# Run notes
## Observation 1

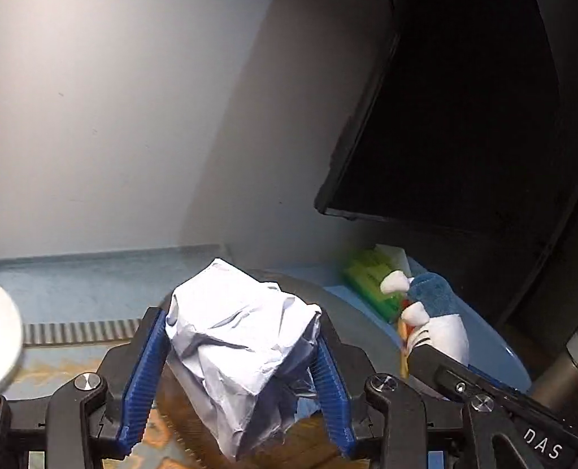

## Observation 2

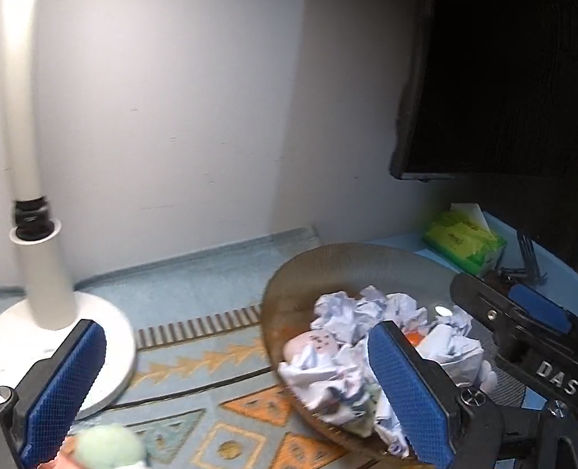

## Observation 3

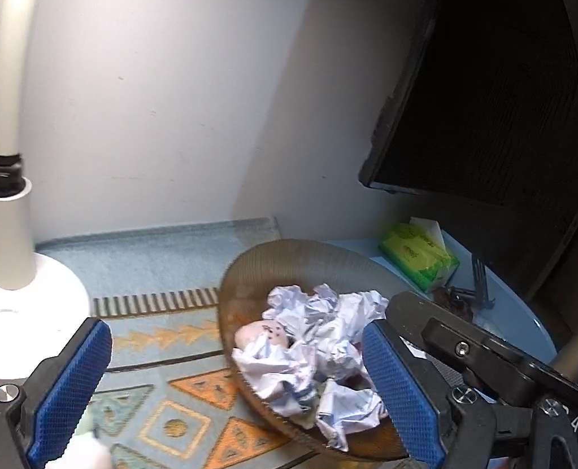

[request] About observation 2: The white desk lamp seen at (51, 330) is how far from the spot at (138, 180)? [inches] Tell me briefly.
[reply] Looks like 7.0 in.
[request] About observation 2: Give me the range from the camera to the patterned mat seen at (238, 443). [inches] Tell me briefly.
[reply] 9.5 in or so.
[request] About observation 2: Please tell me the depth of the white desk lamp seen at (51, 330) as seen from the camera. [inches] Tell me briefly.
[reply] Depth: 10.5 in.
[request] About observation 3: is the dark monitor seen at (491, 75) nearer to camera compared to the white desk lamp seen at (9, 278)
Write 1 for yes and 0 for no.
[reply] 0
